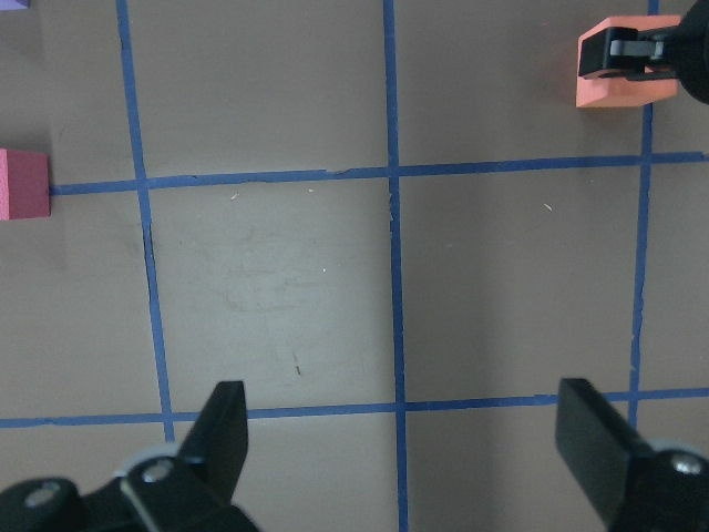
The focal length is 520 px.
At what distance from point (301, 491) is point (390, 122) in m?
0.387

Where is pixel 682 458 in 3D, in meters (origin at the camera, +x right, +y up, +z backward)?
(0.061, -0.037, -0.099)

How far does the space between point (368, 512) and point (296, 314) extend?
0.752 feet

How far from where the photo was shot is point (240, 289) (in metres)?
0.509

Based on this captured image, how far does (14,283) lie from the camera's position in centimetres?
50.6

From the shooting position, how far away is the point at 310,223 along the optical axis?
19.60 inches

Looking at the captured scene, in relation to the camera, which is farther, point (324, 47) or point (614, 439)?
point (324, 47)

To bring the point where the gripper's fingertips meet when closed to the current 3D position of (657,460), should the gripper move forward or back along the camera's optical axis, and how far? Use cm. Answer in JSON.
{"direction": "back", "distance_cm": 5.7}

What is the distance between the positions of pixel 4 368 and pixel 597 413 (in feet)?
1.910

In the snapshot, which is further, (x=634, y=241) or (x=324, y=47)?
(x=634, y=241)

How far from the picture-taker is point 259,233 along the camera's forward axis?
499 millimetres

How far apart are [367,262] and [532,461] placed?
0.898ft

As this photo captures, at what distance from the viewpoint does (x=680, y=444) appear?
0.541 meters

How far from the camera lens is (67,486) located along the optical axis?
95mm

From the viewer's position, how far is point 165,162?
0.487m

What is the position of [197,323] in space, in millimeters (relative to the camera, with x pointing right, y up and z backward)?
(-165, -58, -514)

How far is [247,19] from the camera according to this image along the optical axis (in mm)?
466

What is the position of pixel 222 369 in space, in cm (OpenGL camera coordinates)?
(-14.3, -10.6, -52.3)

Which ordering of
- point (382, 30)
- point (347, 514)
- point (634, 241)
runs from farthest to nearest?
point (347, 514) → point (634, 241) → point (382, 30)

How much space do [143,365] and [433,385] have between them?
0.294m

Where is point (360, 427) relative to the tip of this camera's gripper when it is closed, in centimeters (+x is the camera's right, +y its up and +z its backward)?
(-1.5, -12.9, -37.5)

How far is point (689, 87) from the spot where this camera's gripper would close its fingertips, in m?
0.294

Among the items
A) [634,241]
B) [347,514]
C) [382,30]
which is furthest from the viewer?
[347,514]

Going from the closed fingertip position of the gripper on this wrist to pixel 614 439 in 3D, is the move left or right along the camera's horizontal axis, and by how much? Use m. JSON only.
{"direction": "right", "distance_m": 0.042}

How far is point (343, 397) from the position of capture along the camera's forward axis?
0.528 meters

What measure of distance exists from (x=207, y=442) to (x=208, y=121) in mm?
422

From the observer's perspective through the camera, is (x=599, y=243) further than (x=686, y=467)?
Yes
